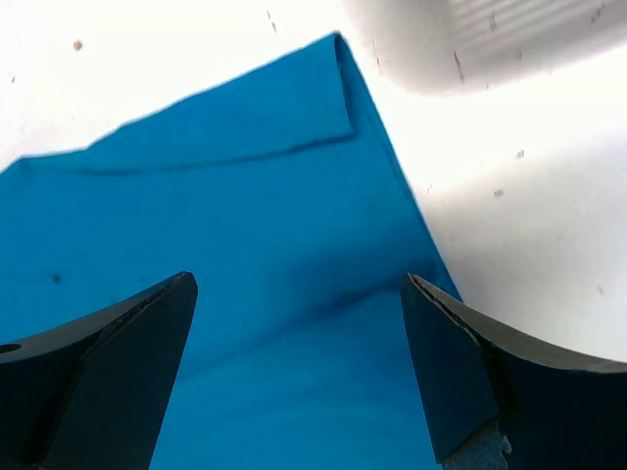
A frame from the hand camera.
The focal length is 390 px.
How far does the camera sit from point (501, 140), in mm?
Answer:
198
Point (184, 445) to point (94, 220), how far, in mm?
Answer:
171
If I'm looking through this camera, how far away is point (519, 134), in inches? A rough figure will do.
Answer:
8
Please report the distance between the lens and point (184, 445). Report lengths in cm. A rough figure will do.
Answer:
27
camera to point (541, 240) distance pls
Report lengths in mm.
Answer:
203
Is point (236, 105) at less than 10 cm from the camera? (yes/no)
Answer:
no
